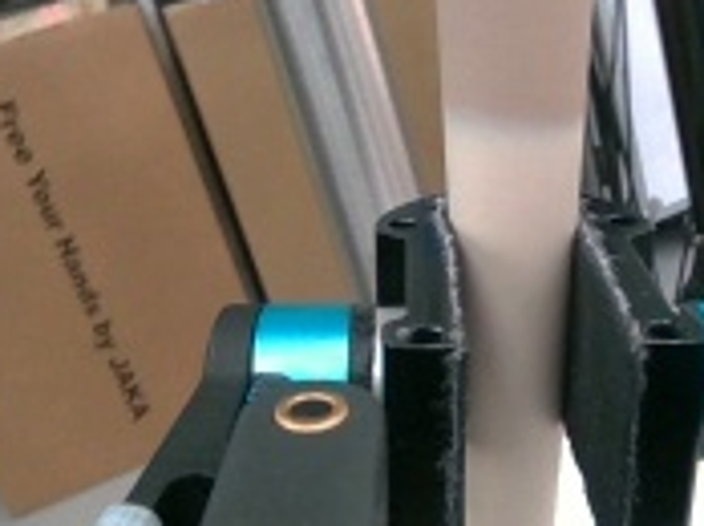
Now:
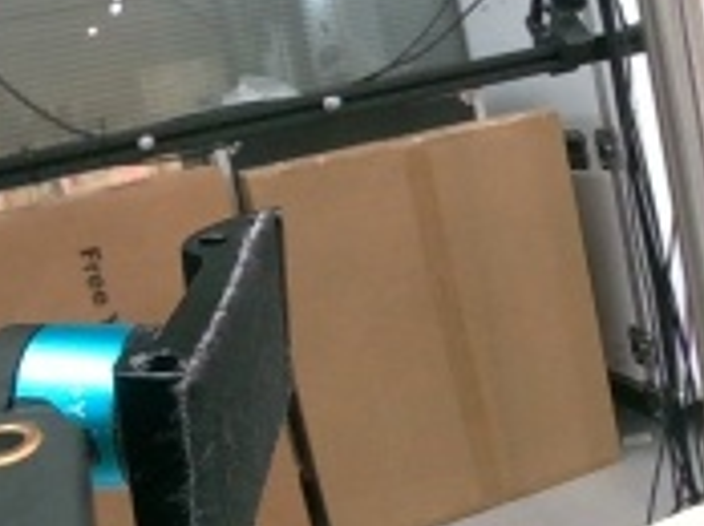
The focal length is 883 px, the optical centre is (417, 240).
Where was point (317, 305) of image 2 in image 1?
[258, 147]
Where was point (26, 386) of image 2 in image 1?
on the gripper
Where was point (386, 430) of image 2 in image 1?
[342, 271]
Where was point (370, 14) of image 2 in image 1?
out of view
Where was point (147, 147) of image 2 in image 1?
out of view
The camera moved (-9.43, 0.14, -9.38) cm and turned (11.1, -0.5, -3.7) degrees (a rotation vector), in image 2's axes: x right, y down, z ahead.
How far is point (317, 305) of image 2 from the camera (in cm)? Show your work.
Match in image 1: (258, 147)
Lens distortion: small
Without the rotation = (258, 147) rotated by (-11.1, 0.5, 3.7) degrees = (267, 309)
Parallax in x = 267 - 317 = -50 px
Pixels from centre = 267 - 417 = -150 px
Depth = (focal length × move right - pixels from centre × move ahead) / parallax = (883 × (-9.43) - (-150) × (-9.38)) / (-50) = (-8326.69 - 1407) / (-50) = -9733.69 / (-50) = 194.7 cm
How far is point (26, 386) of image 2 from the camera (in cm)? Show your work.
Match in image 1: it moves with the camera, so can't triangulate
Estimated depth ≈ 7.7 cm
